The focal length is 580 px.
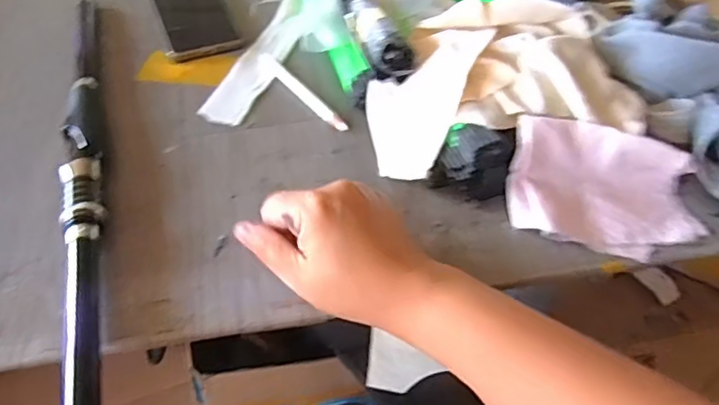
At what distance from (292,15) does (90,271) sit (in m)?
0.337

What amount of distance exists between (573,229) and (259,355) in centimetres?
60.4

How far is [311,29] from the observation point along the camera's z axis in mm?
548

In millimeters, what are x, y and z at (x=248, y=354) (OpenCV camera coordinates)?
(-171, 228, 882)

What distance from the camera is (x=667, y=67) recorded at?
0.459 metres

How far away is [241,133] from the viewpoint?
1.544 ft

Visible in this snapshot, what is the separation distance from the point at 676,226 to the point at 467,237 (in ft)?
0.453

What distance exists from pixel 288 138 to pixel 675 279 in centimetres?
63.4

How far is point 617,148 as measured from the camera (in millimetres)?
420

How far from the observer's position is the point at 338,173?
44.4 centimetres

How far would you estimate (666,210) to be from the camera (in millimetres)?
430

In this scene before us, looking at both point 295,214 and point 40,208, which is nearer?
point 295,214

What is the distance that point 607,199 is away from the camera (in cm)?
42.3

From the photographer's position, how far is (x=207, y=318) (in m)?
0.351

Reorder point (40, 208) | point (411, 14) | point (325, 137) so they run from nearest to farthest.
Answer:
point (40, 208) < point (325, 137) < point (411, 14)

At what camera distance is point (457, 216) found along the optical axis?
1.368 feet

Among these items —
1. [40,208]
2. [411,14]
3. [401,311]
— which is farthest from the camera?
[411,14]

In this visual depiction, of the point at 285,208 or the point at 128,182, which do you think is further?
the point at 128,182

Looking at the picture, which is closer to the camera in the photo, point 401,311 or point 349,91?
point 401,311

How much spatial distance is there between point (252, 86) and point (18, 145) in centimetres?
20.4

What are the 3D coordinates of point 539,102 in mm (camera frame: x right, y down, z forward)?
(125, -73, 430)

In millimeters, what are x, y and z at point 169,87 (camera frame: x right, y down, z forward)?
(-175, -106, 509)

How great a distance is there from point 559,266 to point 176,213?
261 millimetres
